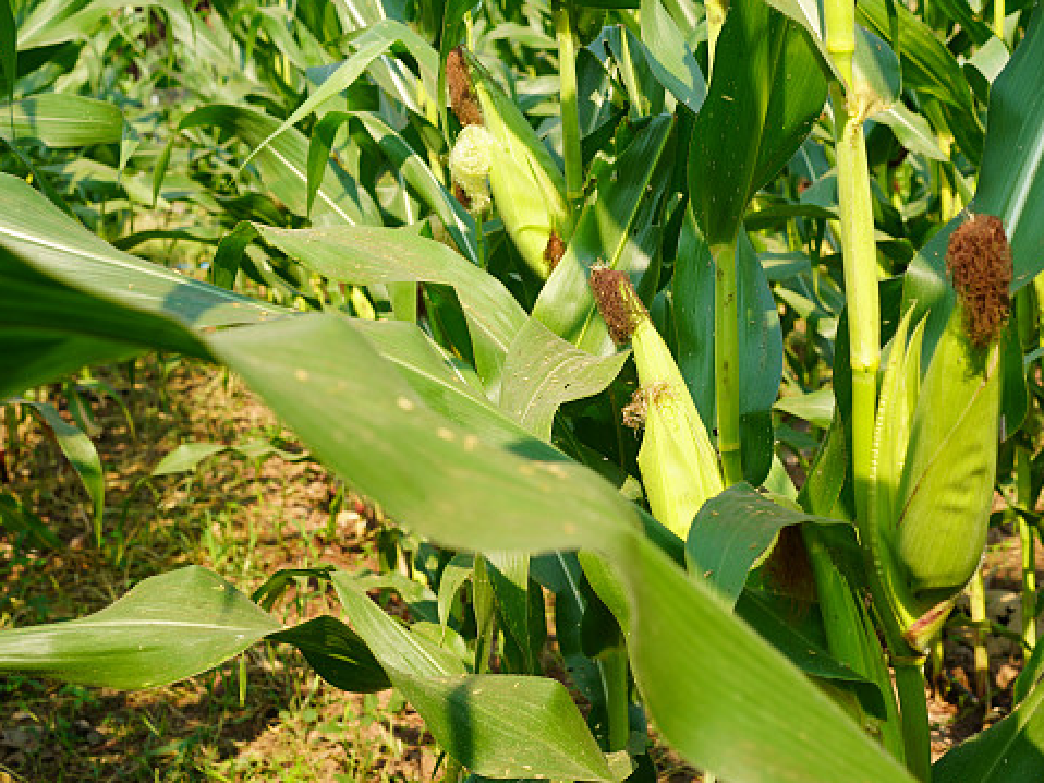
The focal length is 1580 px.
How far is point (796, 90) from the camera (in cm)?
109.3
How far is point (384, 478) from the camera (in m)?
0.62
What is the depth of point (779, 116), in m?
1.11
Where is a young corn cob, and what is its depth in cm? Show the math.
Location: (953, 439)
Edges: (918, 644), (988, 217)
Size in pixels = sqrt((988 - 918)**2 + (644 - 217)**2) = 433 px
Physical size ~ 25.4 cm
Distance from the camera = focal length * physical size / size in pixels = 1580 * 25.4 / 433 = 92.7 cm
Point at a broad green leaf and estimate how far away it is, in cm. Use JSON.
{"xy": [602, 526], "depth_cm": 62.2}
